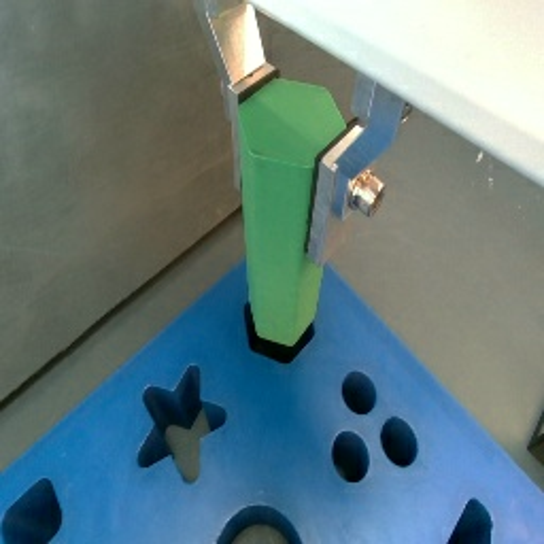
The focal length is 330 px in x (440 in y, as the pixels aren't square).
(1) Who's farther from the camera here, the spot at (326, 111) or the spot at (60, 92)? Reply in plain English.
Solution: Looks like the spot at (60, 92).
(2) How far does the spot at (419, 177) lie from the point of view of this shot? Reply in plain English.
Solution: Its depth is about 33.2 cm.
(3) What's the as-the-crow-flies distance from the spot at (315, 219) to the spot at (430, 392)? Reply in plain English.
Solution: Around 10.9 cm, point to point.
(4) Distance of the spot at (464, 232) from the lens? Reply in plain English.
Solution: Roughly 29.9 cm.
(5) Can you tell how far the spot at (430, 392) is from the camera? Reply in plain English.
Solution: Approximately 17.9 cm.
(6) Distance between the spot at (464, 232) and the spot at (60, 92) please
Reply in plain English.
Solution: My estimate is 33.2 cm.
